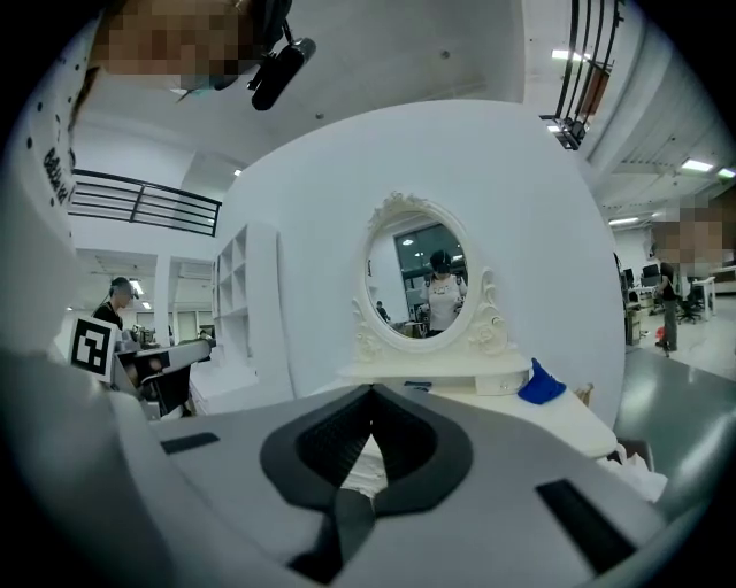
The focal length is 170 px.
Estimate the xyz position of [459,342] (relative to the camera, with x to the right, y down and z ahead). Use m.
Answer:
(0.341, 0.171, 0.612)

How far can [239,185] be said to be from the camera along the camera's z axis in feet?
6.851

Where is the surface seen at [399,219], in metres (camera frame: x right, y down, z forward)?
(0.138, -0.365, 0.764)

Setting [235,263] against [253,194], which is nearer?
[235,263]

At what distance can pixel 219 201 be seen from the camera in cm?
278.5

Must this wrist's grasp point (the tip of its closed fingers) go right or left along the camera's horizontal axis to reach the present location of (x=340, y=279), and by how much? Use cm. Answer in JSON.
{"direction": "left", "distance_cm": 15.0}

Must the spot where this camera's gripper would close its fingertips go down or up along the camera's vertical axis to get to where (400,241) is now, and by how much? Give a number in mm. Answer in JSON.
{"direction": "up", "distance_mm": 311}

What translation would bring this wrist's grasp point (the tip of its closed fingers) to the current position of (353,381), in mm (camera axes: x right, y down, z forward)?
(-63, 303, 588)

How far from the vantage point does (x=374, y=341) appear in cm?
78.3

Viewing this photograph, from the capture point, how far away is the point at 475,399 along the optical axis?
18.20 inches

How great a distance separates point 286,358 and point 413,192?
132.4 cm

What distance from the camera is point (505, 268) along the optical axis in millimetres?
542

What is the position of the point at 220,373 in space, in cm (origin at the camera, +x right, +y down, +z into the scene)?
(-126.0, 63.8, 112.4)

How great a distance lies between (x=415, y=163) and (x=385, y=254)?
49.2 cm

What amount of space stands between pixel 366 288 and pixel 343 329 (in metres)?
0.257

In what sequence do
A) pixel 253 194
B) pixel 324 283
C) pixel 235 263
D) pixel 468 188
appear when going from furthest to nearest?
1. pixel 253 194
2. pixel 235 263
3. pixel 324 283
4. pixel 468 188

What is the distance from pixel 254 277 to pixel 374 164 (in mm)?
1053

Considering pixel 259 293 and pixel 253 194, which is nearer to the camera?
pixel 259 293

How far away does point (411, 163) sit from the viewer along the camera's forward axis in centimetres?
73.3

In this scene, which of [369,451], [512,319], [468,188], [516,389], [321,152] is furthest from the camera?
[321,152]

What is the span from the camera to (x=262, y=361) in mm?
1015

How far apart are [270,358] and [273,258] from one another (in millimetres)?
743

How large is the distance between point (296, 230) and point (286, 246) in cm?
14.6

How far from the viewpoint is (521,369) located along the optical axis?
402mm

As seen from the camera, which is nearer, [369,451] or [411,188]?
[369,451]

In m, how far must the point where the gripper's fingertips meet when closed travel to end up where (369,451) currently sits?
0.391

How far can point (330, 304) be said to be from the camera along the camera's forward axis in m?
0.963
